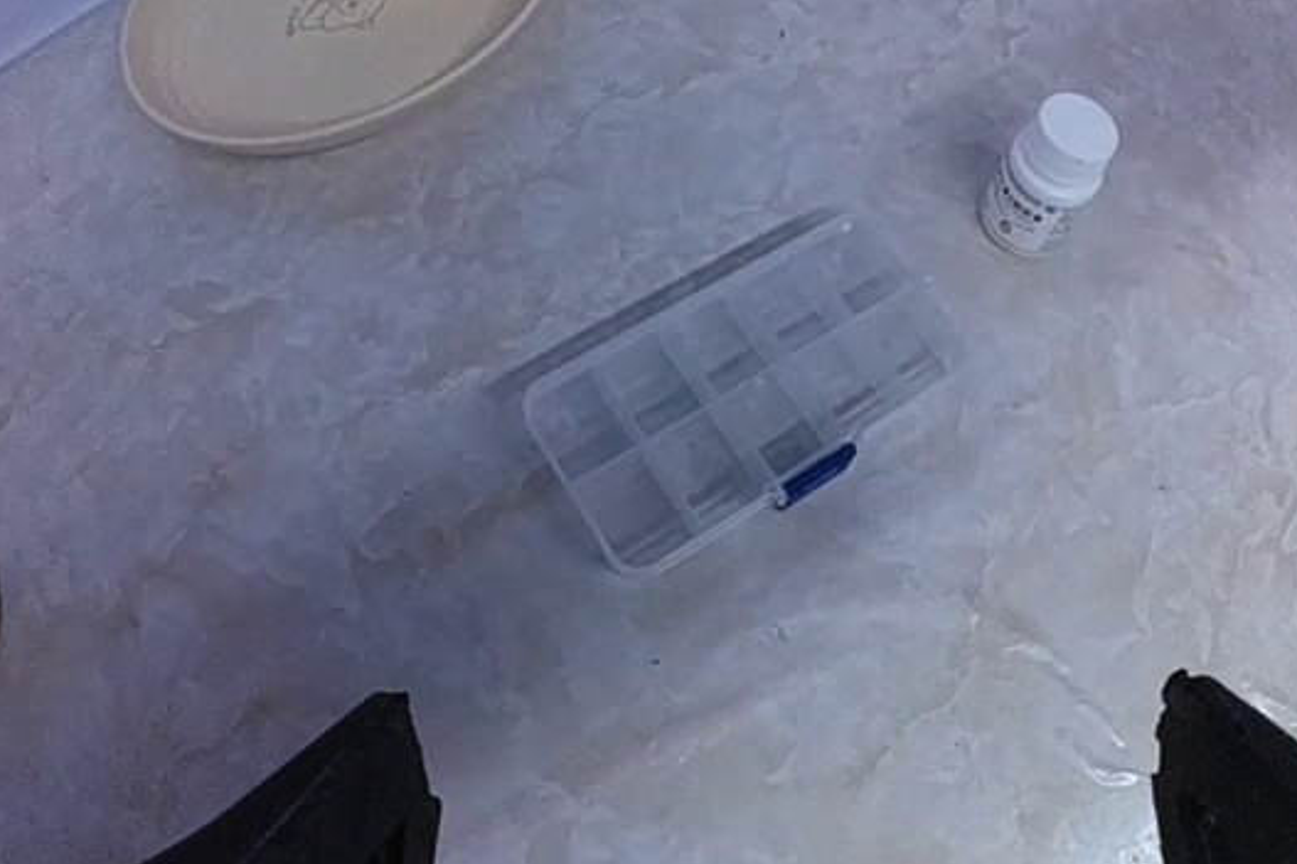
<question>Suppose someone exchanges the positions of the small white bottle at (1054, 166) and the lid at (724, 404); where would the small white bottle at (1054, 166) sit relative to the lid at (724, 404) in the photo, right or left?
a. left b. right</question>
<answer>a</answer>
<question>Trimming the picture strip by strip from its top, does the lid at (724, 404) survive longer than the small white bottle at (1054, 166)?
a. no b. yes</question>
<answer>b</answer>
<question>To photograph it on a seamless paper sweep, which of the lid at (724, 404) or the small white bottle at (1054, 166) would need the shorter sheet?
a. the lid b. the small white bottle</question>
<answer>b</answer>
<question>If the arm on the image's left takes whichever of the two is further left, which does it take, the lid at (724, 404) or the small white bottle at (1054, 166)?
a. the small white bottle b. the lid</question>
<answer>b</answer>
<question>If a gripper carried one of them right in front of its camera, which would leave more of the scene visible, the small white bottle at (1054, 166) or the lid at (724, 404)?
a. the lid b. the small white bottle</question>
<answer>b</answer>
